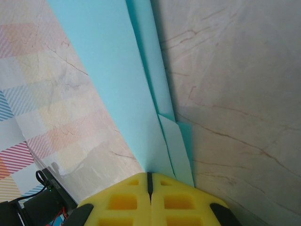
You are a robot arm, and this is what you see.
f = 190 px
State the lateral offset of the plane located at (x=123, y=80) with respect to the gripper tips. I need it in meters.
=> Left by 0.012 m
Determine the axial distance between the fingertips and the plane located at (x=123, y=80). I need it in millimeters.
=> 7 mm
